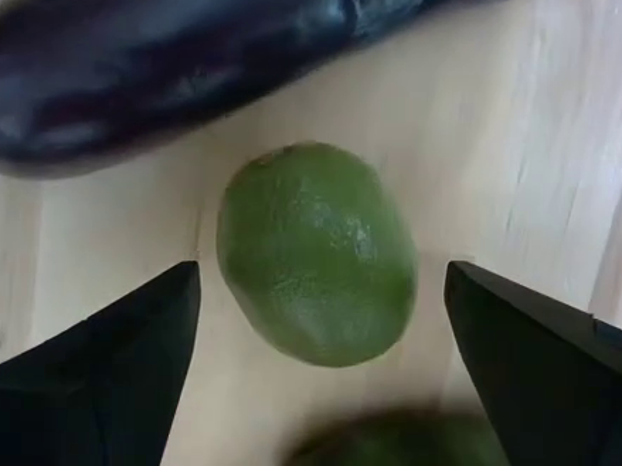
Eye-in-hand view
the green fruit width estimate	4 centimeters
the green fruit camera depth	10 centimeters
